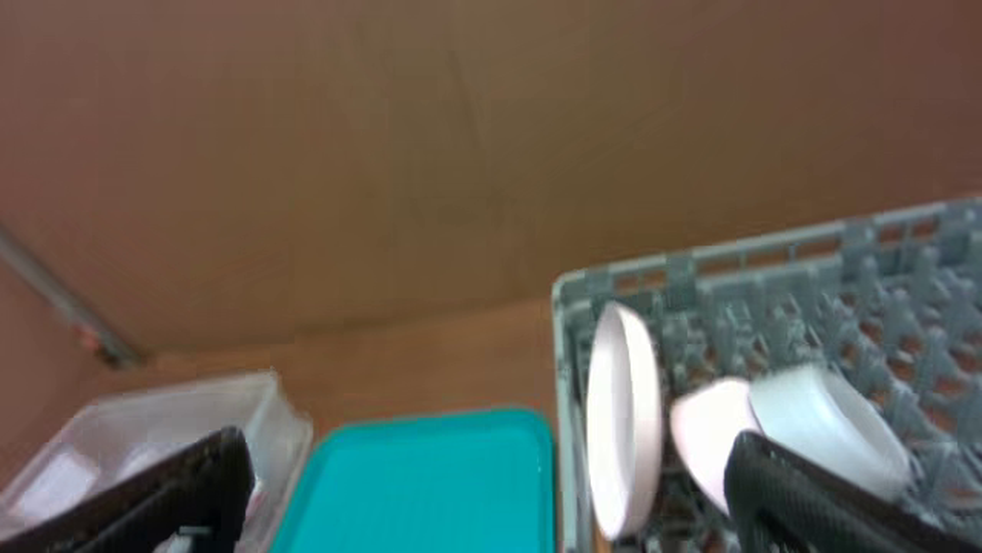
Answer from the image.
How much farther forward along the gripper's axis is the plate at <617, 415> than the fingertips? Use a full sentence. Moving straight along its axis, the tool tip reaches the level of the plate at <617, 415> after 278 millimeters.
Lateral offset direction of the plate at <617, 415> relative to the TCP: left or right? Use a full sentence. Compared with the jaws, the plate at <617, 415> is off to the right.
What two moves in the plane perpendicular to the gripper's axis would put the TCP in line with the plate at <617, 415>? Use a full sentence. Aligning the claw with the plate at <617, 415> in the gripper frame takes 114 millimeters right and 225 millimeters down.
